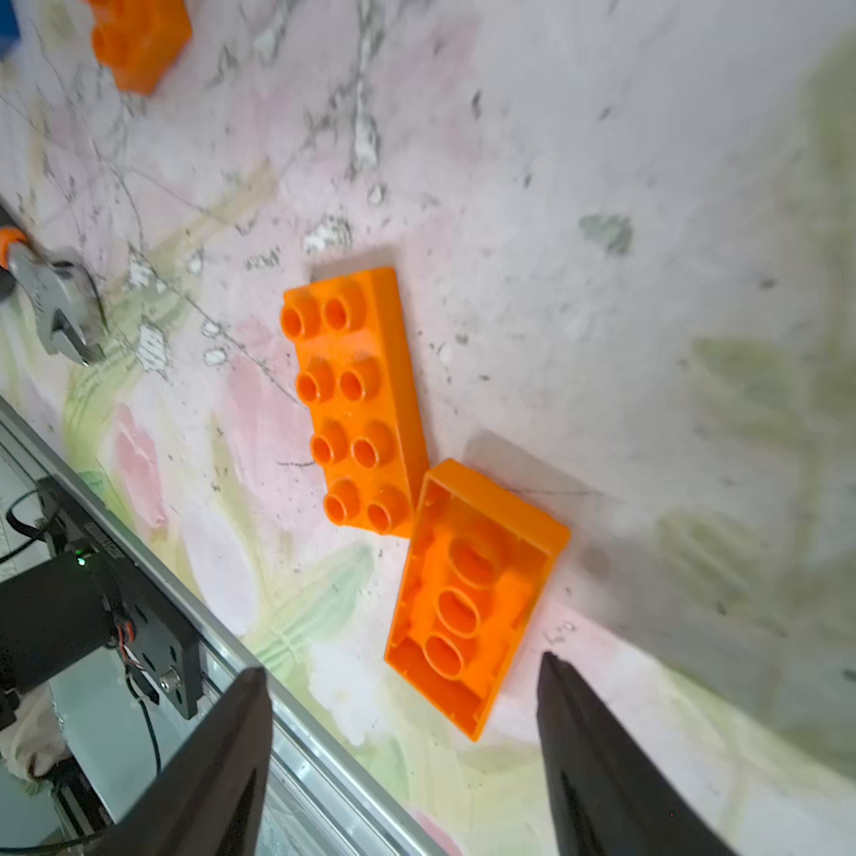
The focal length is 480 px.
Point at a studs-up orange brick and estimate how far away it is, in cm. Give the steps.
Position in the image: (355, 404)
Opposite edges: (335, 277), (380, 534)
Span in pixels = sqrt((380 - 335)**2 + (534 - 277)**2) = 261 px
Physical span ~ 6.0 cm
Depth = focal length * physical span / span in pixels = 480 * 6.0 / 261 = 11.0 cm
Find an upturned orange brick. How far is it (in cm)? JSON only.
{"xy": [476, 597], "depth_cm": 11.1}
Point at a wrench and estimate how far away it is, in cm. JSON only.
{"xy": [13, 255], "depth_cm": 24.5}
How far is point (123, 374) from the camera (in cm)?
22.8
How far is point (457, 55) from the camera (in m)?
0.09
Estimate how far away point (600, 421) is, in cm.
9.4
